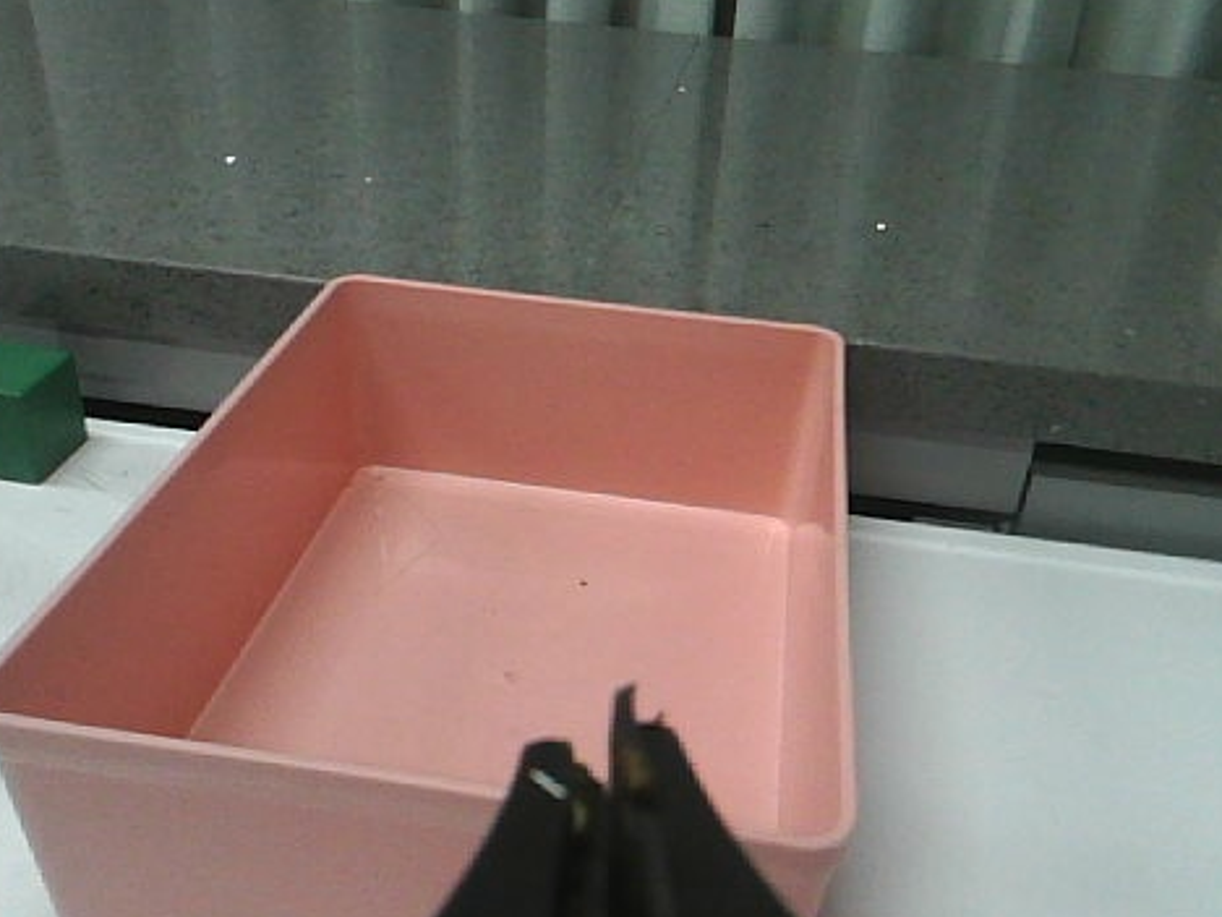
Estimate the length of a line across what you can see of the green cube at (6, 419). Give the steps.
True size ≈ 6.6 cm
Edges: (6, 343), (6, 476)
Size in pixels = 476 - 343 = 133 px
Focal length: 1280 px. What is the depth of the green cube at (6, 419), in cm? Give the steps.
Distance from the camera = focal length × true size / size in pixels = 1280 × 6.6 / 133 = 63.5 cm
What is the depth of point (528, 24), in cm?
112.7
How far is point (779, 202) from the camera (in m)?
0.763
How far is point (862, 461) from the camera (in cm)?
63.6
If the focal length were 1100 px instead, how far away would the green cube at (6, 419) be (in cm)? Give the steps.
Distance from the camera = focal length × true size / size in pixels = 1100 × 6.6 / 133 = 54.6 cm
